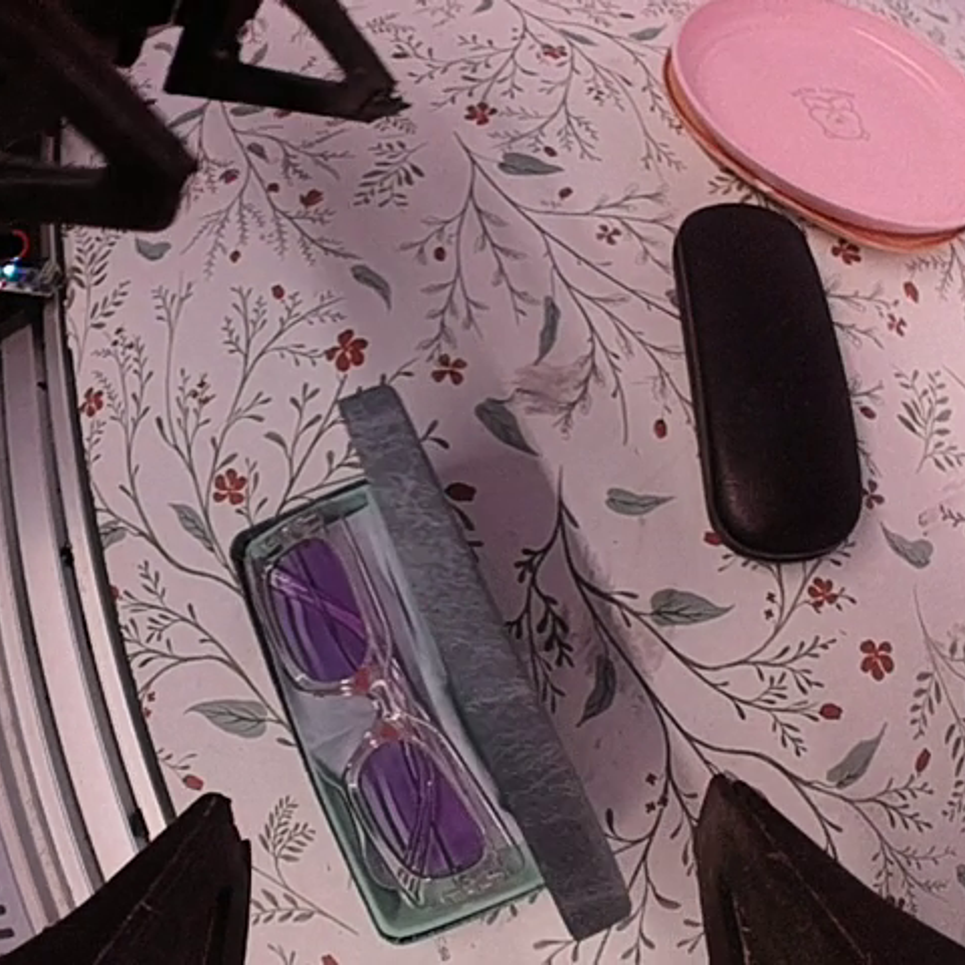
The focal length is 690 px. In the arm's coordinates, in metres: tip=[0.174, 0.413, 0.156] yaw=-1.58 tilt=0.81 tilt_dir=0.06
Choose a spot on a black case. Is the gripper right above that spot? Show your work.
Black case: at (766, 370)
Where the gripper would land: (493, 792)
Offset right in the picture ≈ 0.105 m
Offset up in the picture ≈ 0.136 m
Picture right, in the arm's axes = (cos(yaw), sin(yaw)) = (cos(-1.58), sin(-1.58)) = (-0.009, -1.000)
Picture up, in the arm's axes = (-sin(yaw), cos(yaw)) = (1.000, -0.009)
Move = offset right * picture right + offset up * picture up = 0.105 * (-0.009, -1.000) + 0.136 * (1.000, -0.009) = (0.135, -0.106) m
New position = tip + move = (0.174, 0.413) + (0.135, -0.106) = (0.309, 0.307) m
Length of the move = sqrt(0.135^2 + (-0.106)^2) = 0.172 m
Lined up (within 0.02 m)? 0.172 >= 0.02, so no
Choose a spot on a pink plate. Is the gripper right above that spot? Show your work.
Pink plate: at (851, 115)
Where the gripper would land: (493, 792)
Offset right in the picture ≈ 0.213 m
Offset up in the picture ≈ 0.311 m
Picture right, in the arm's axes = (cos(yaw), sin(yaw)) = (cos(-1.58), sin(-1.58)) = (-0.009, -1.000)
Picture up, in the arm's axes = (-sin(yaw), cos(yaw)) = (1.000, -0.009)
Move = offset right * picture right + offset up * picture up = 0.213 * (-0.009, -1.000) + 0.311 * (1.000, -0.009) = (0.309, -0.216) m
New position = tip + move = (0.174, 0.413) + (0.309, -0.216) = (0.483, 0.197) m
Length of the move = sqrt(0.309^2 + (-0.216)^2) = 0.377 m
Lined up (within 0.02 m)? 0.377 >= 0.02, so no
